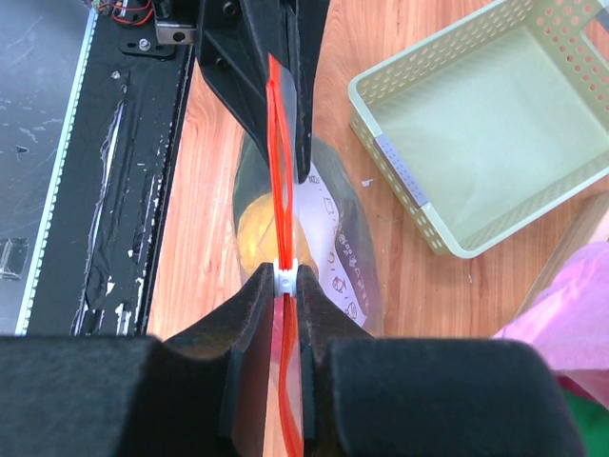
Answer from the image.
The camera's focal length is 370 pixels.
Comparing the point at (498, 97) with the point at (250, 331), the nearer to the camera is the point at (250, 331).
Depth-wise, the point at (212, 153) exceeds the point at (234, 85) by 255mm.
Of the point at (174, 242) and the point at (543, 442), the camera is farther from the point at (174, 242).
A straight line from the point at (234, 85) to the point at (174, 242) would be 275mm long.
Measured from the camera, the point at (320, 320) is 88mm away.
